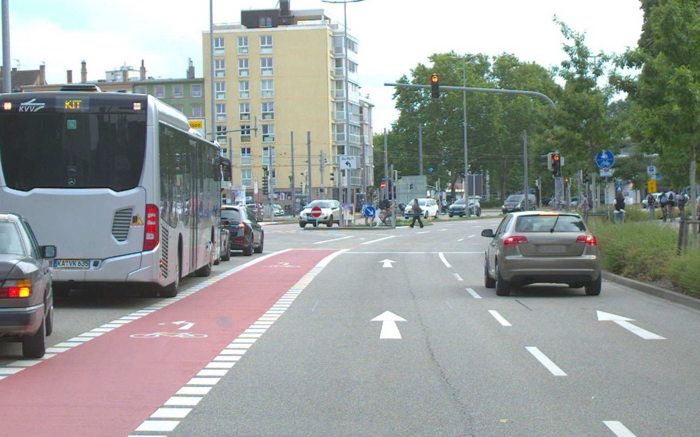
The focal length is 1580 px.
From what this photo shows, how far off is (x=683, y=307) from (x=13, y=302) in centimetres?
1219

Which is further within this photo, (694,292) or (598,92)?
(598,92)

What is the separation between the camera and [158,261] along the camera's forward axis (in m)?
23.0

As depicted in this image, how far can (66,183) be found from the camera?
908 inches

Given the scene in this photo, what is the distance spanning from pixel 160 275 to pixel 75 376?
359 inches

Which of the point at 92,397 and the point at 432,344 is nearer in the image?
the point at 92,397

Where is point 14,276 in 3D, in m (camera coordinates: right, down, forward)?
(-3.05, 0.52, 14.32)

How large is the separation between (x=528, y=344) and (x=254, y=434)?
24.1ft

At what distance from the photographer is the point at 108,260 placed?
23074mm

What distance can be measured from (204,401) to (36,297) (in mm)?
2864

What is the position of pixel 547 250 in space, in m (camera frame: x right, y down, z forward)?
(3.21, 0.51, 25.61)

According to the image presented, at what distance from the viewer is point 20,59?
3288 cm

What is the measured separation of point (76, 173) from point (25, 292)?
8.78 metres

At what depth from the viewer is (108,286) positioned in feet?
80.1

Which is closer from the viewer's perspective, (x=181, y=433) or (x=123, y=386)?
(x=181, y=433)

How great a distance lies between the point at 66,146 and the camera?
23.0 m

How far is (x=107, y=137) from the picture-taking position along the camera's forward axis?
23.0m

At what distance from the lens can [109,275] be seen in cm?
2299

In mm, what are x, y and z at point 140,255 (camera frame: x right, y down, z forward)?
(-3074, 532, 23057)

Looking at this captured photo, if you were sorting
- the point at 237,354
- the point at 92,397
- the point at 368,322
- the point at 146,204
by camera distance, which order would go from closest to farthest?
the point at 92,397
the point at 237,354
the point at 368,322
the point at 146,204

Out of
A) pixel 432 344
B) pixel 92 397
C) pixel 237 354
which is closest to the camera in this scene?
pixel 92 397

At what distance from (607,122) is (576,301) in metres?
17.0

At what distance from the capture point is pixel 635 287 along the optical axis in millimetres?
28936
